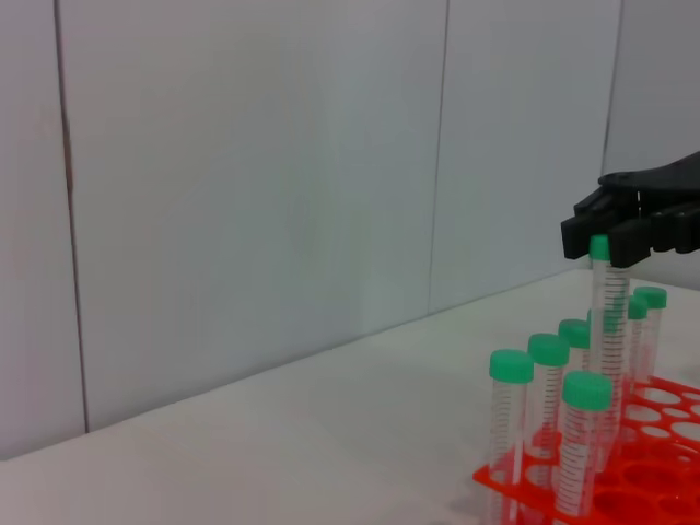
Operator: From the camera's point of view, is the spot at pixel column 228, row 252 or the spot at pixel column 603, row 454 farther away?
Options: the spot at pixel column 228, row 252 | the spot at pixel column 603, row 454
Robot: the spot at pixel column 228, row 252
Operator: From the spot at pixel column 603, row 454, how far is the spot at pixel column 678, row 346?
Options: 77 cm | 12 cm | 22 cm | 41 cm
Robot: 41 cm
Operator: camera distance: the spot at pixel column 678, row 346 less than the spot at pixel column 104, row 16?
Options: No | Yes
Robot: No
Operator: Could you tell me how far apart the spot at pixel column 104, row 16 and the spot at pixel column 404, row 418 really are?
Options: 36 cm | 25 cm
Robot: 36 cm
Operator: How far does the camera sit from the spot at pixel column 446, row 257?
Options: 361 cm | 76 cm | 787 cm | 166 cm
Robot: 76 cm
